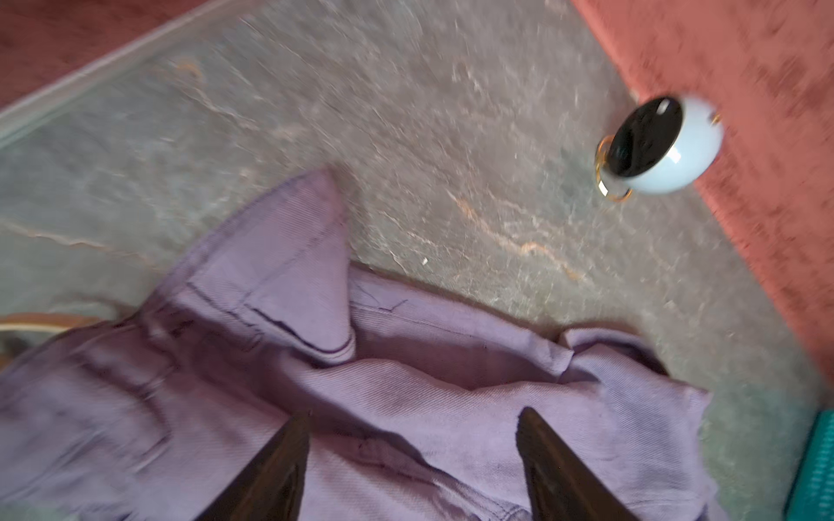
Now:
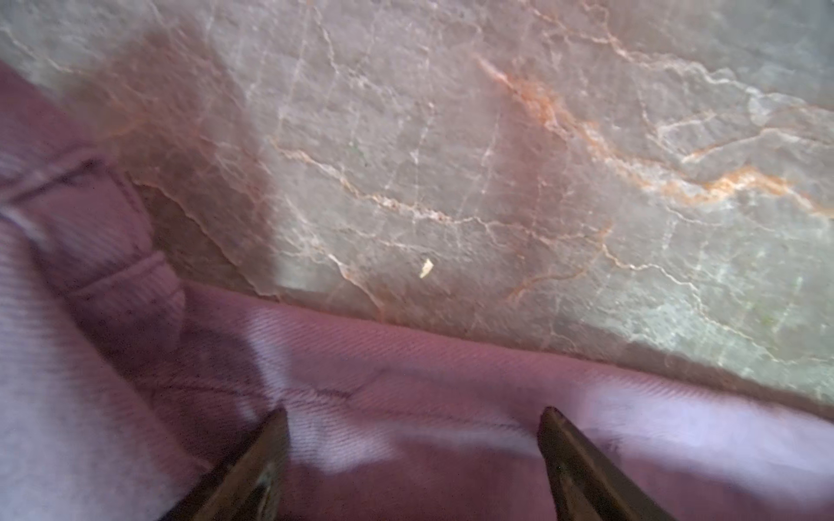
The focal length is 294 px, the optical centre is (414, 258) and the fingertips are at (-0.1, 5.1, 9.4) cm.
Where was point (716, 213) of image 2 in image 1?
[524, 256]
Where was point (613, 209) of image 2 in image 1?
[490, 249]
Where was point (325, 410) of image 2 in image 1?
[381, 316]
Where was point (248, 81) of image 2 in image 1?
[368, 184]
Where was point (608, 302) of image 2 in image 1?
[488, 283]
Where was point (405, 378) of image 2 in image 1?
[412, 305]
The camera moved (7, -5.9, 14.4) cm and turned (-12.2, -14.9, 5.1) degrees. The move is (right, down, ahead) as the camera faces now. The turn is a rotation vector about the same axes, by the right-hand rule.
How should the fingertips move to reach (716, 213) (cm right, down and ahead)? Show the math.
In image 1: (524, 256)
Lens distortion: small
Corrected for the turn = (524, 256) rotated by (12.2, 14.9, -5.1) degrees = (625, 171)
Shift in x = 625 - 716 = -91 px
Pixels from centre = 625 - 414 = 211 px
Depth = (focal length * move right - pixels from centre * move ahead) / shift = (294 * 7 - 211 * 14.4) / (-91) = (2058 - 3038.4) / (-91) = -980.4 / (-91) = 10.8 cm
Right of the camera = (x - centre x) * depth / focal length = (716 - 414) * 10.8 / 294 = 11.1 cm
Down from the camera = (y - centre y) * depth / focal length = (213 - 258) * 10.8 / 294 = -1.7 cm
Offset = (right, down, depth) - fingertips = (11.1, -1.7, 10.8) - (-0.1, 5.1, 9.4) = (11.2, -6.8, 1.4) cm
Would the fingertips close on that exact spot? no
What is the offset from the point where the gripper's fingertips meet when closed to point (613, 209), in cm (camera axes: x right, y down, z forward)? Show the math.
In image 1: (490, 249)
Lens distortion: small
Corrected for the turn = (490, 249) rotated by (12.2, 14.9, -5.1) degrees = (580, 168)
Shift in y = 168 - 209 = -41 px
Pixels from centre = 168 - 258 = -90 px
Depth = (focal length * move down - pixels from centre * move ahead) / shift = (294 * (-5.9) - (-90) * 14.4) / (-41) = (-1734.6 - (-1296)) / (-41) = -438.6 / (-41) = 10.7 cm
Right of the camera = (x - centre x) * depth / focal length = (613 - 414) * 10.7 / 294 = 7.2 cm
Down from the camera = (y - centre y) * depth / focal length = (209 - 258) * 10.7 / 294 = -1.8 cm
Offset = (right, down, depth) - fingertips = (7.2, -1.8, 10.7) - (-0.1, 5.1, 9.4) = (7.3, -6.9, 1.3) cm
Would the fingertips close on that exact spot? no
